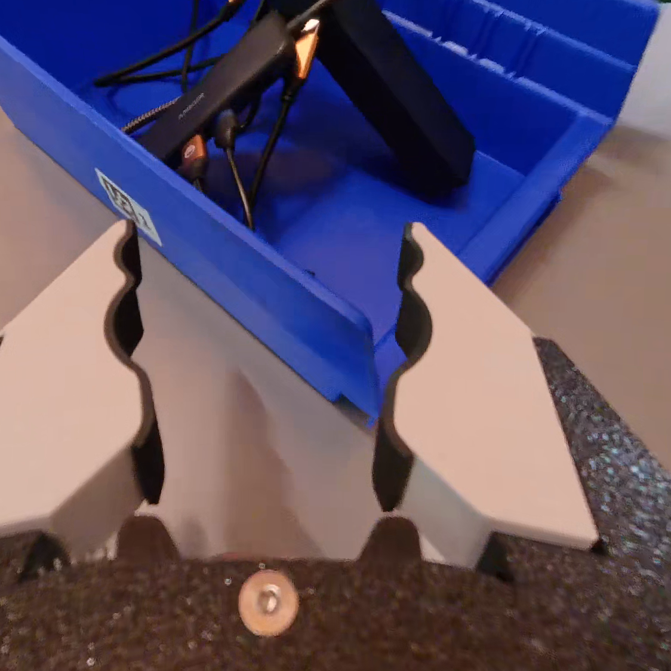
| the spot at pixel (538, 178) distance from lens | 231 mm |
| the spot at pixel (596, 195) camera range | 300 mm |
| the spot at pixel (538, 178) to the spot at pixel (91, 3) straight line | 277 mm |
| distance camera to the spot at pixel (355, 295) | 248 mm |
